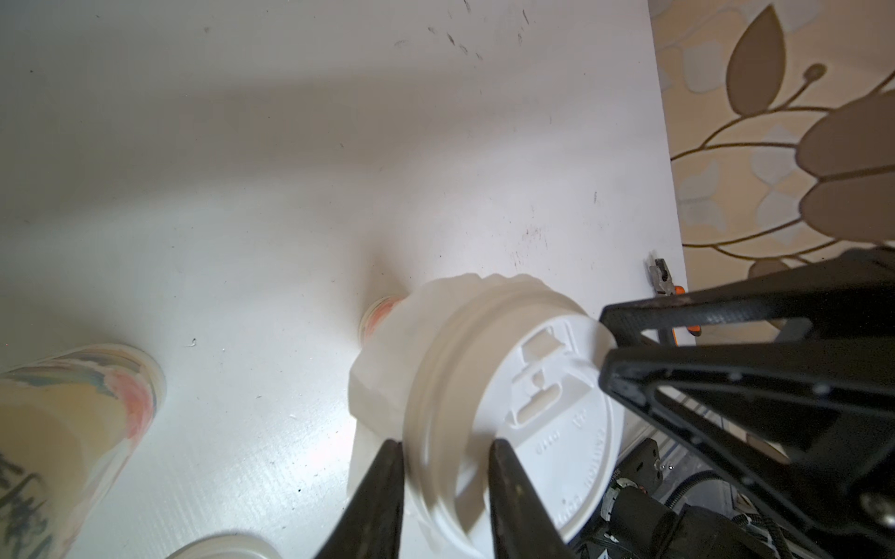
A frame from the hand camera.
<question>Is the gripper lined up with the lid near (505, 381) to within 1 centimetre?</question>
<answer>No</answer>
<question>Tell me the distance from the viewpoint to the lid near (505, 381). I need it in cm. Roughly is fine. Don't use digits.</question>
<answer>Nine centimetres</answer>
